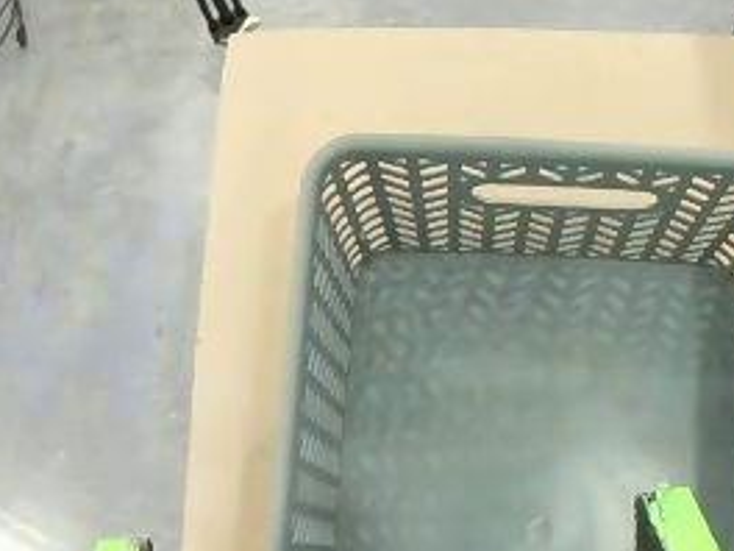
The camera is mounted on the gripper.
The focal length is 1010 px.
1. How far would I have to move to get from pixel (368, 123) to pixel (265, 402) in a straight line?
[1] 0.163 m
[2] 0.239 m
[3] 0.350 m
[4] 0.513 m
1
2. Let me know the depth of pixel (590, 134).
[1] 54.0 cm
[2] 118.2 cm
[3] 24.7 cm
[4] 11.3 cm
1
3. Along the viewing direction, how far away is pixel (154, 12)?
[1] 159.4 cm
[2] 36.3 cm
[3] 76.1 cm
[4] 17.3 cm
1
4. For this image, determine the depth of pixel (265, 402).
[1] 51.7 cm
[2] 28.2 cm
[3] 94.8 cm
1
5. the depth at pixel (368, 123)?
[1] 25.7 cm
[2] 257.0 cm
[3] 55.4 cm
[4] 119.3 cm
3
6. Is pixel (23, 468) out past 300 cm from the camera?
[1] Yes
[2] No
2
